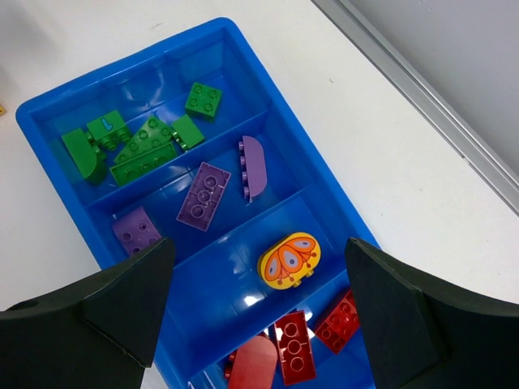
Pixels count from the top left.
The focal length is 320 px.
How wide is the yellow patterned lego at <289, 261> where the fingers would close on it? Report lengths in m. -> 0.039 metres
how long is the yellow patterned lego at <289, 261> actually, not in the image
Report lengths in m. -> 0.062 metres
Tell me how wide the green lego at <204, 97> is. Report lengths in m. -> 0.031 metres
Between the yellow patterned lego at <289, 261> and the red lego at <298, 368>, what's the distance? Report lengths in m. -> 0.101 metres
